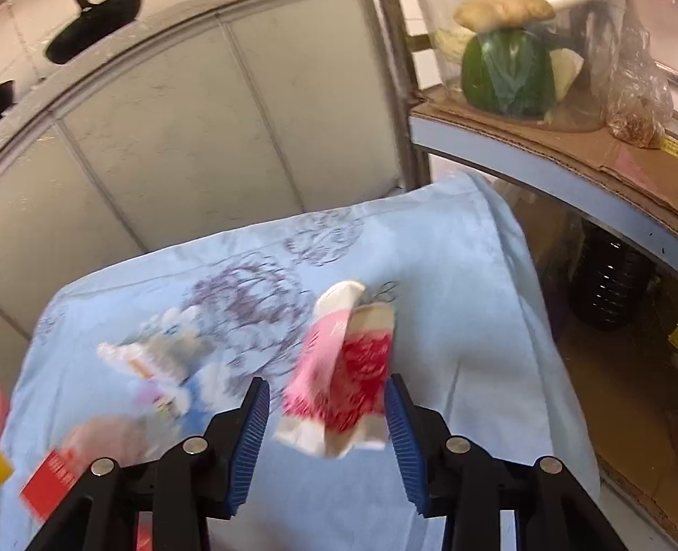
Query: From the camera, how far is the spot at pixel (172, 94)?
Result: 53.0 centimetres
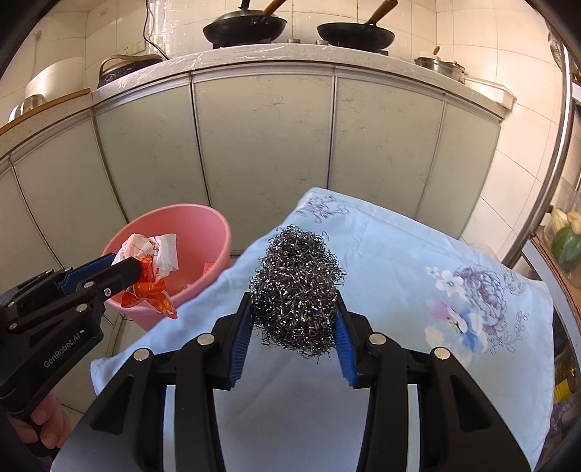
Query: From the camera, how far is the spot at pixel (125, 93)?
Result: 42.3 centimetres
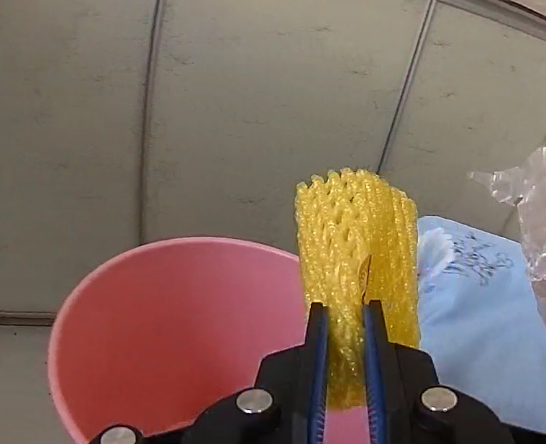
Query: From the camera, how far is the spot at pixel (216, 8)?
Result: 53.2 centimetres
